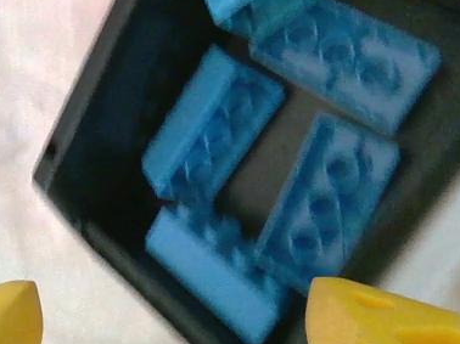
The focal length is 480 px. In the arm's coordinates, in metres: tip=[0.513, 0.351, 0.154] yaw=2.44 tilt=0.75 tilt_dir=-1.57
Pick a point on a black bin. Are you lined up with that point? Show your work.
Black bin: pixel (128, 44)
Spot straight below the gripper: (316, 234)
Offset right in the picture ≈ -0.051 m
Offset up in the picture ≈ 0.071 m
Picture right, in the arm's axes = (cos(yaw), sin(yaw)) = (cos(2.44), sin(2.44)) = (-0.764, 0.645)
Picture up, in the arm's axes = (-sin(yaw), cos(yaw)) = (-0.645, -0.764)
Move = offset right × picture right + offset up × picture up = -0.051 × (-0.764, 0.645) + 0.071 × (-0.645, -0.764) = (-0.007, -0.087) m
New position = tip + move = (0.513, 0.351) + (-0.007, -0.087) = (0.506, 0.264) m
Length of the move = √((-0.007)² + (-0.087)²) = 0.087 m
Lined up (within 0.02 m)? 0.087 ≥ 0.02, so no
